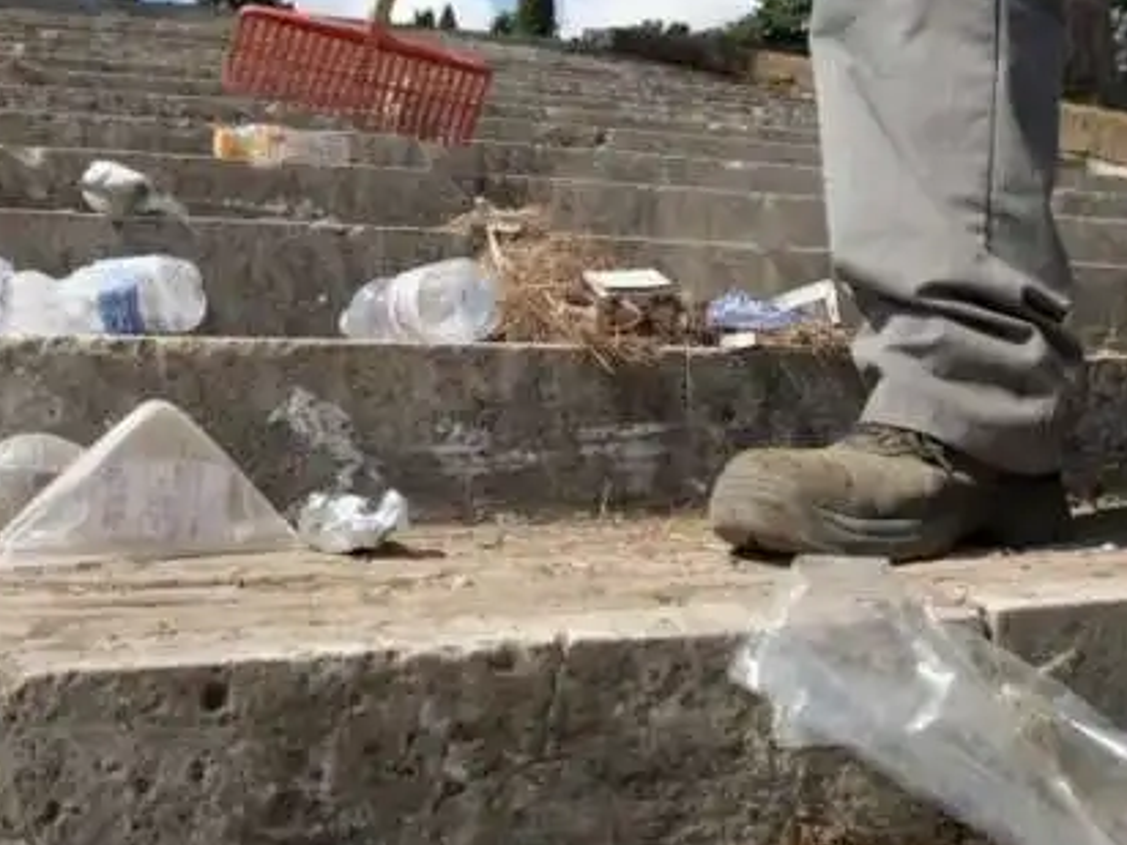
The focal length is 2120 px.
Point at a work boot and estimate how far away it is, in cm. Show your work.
Position in the image: (879, 499)
Endpoints: (709, 496), (1065, 504)
Span in the image = √((1065 - 709)² + (504 - 496)²) = 356 px
Physical span ≈ 25.9 cm
Distance from the camera = focal length × physical span / span in the image = 2120 × 25.9 / 356 = 154.2 cm
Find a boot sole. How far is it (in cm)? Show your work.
Position in the image: (884, 540)
Endpoints: (709, 520), (1070, 523)
Span in the image = √((1070 - 709)² + (523 - 520)²) = 361 px
Physical span ≈ 26.3 cm
Distance from the camera = focal length × physical span / span in the image = 2120 × 26.3 / 361 = 154.4 cm
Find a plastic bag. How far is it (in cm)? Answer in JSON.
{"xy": [1073, 791], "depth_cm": 125.3}
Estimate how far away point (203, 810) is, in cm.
116.7
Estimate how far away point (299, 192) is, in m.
2.69
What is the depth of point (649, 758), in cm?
124.9
